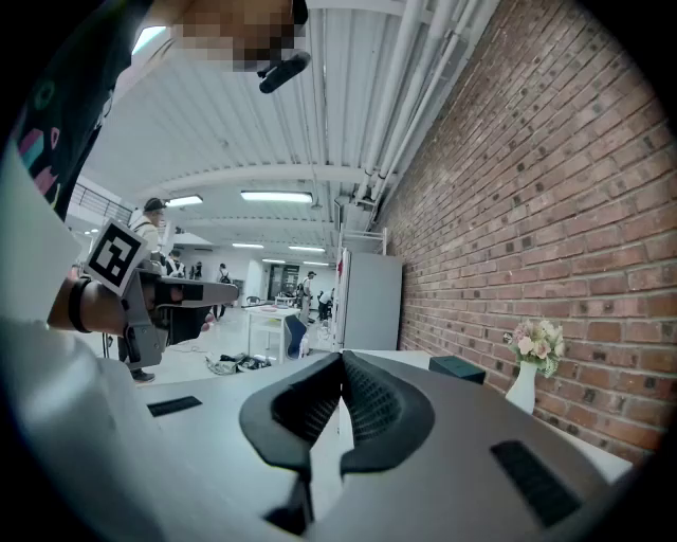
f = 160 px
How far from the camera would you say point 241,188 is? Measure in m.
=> 2.809 metres
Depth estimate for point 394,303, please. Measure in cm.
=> 144.9 centimetres
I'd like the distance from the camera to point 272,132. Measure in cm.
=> 162.3 centimetres
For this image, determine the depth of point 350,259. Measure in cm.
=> 147.4 centimetres
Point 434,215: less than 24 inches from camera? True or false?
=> false
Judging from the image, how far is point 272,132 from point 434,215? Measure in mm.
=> 2225 millimetres
